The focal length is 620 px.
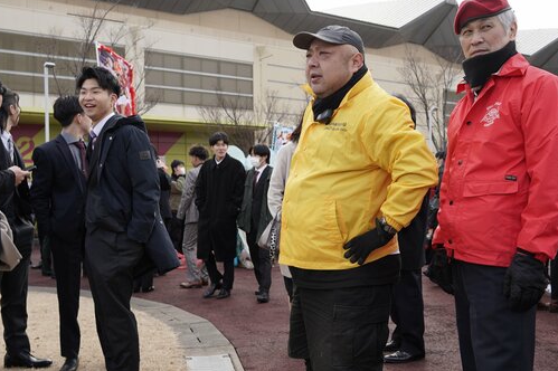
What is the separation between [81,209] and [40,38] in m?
24.2

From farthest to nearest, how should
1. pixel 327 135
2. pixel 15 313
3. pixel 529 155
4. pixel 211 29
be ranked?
pixel 211 29
pixel 15 313
pixel 327 135
pixel 529 155

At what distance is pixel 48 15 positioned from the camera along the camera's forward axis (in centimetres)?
2711

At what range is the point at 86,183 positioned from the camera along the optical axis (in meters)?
4.70

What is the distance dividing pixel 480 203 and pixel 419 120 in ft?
116

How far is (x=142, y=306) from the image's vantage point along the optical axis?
777cm

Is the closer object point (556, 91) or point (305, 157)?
point (556, 91)

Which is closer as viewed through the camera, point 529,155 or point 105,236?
point 529,155

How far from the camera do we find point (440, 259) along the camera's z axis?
2897 millimetres

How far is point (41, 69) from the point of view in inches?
1060

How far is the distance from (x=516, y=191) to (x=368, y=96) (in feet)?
2.67

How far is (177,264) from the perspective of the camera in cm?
434

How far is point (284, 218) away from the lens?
3044 mm

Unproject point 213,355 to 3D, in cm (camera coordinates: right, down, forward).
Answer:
(-56, 146, 531)

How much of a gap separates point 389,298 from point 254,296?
5.79 m

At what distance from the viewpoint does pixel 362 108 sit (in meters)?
2.88

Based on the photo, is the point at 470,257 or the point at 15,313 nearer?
the point at 470,257

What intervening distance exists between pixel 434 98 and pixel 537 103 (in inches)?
1366

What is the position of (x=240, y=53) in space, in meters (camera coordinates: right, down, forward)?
(-1.97, -6.88, 32.70)

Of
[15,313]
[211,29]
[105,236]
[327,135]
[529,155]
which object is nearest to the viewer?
[529,155]

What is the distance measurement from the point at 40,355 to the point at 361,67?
397 centimetres

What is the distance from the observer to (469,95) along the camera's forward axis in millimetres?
2894

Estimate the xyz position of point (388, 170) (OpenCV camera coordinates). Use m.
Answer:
(0.49, -0.07, 2.80)
